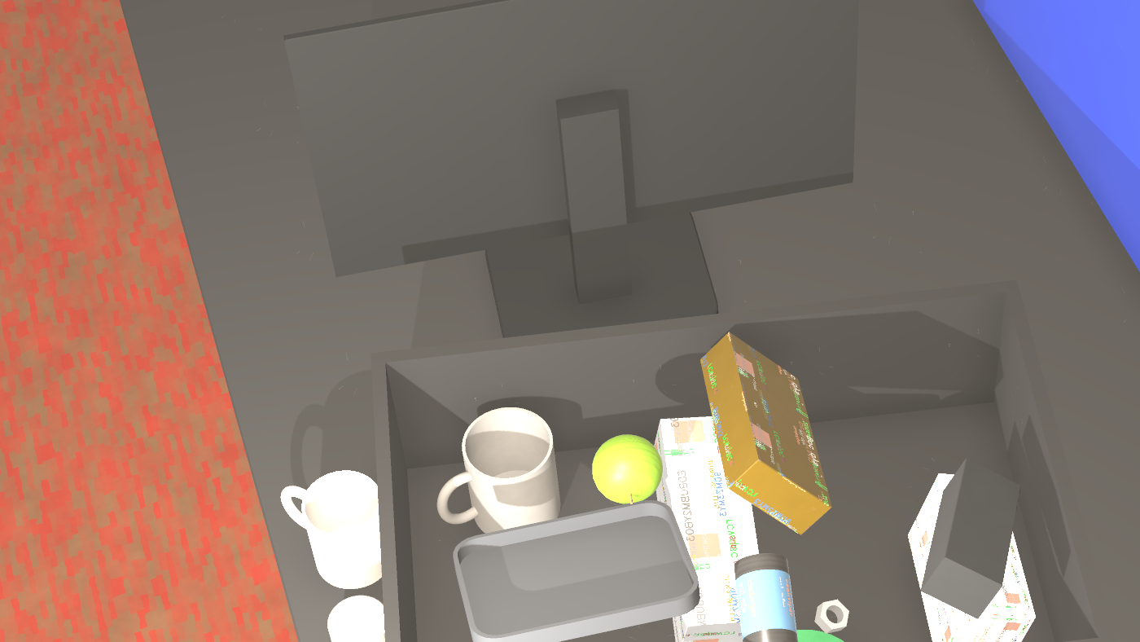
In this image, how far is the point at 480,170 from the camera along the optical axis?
2341mm

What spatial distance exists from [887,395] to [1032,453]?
0.620ft

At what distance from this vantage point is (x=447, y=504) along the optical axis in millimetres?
2267

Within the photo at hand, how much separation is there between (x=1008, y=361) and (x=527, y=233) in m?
0.491

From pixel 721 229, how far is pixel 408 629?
0.614 metres

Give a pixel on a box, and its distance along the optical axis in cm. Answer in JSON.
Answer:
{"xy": [705, 525], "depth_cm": 216.3}

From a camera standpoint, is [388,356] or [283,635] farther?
[283,635]

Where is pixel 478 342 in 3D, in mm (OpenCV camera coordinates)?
(-84, 20, 2249)

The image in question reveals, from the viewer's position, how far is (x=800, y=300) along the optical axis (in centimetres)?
247.5

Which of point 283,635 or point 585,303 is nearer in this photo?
point 585,303

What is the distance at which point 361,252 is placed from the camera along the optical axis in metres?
2.398

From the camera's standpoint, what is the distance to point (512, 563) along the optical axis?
2138 millimetres

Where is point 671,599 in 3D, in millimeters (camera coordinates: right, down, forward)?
(85, 234, 2052)

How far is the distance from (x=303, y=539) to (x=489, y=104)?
0.451 m

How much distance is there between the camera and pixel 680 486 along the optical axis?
2.181 meters

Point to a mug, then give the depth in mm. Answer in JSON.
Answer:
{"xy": [340, 526], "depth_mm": 2330}

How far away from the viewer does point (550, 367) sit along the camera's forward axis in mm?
2269

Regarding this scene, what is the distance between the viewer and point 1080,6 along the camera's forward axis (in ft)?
7.959

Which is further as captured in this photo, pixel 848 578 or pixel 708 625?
pixel 848 578
